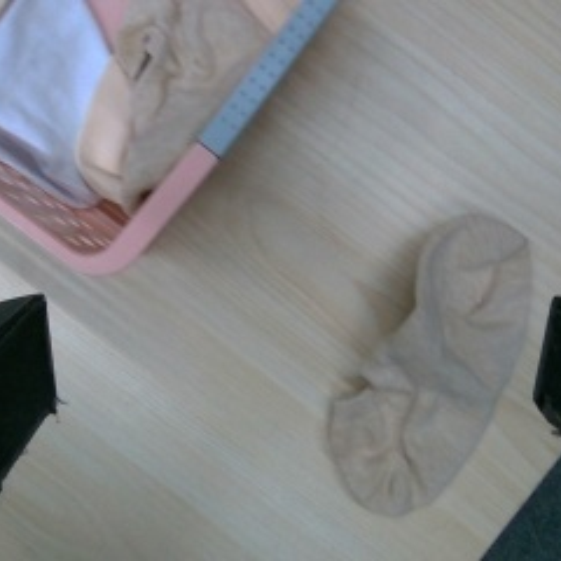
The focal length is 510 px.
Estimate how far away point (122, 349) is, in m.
0.273
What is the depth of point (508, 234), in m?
0.269
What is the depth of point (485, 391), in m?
0.271
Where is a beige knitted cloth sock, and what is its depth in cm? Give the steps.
Pixel: (435, 361)
Edge pixels: (357, 503), (516, 230)
Apparent span = sqrt((516 - 357)**2 + (503 - 230)**2) = 316 px
Actual span ~ 16.9 cm
Depth = focal length * actual span / apparent span = 510 * 16.9 / 316 = 27.3 cm
